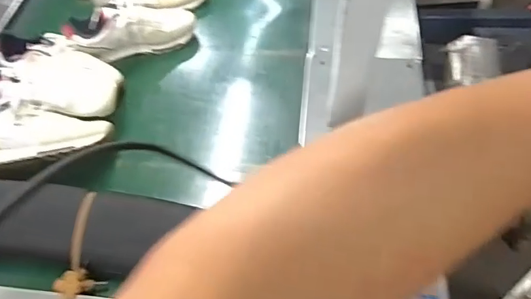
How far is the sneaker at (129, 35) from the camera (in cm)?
111.8
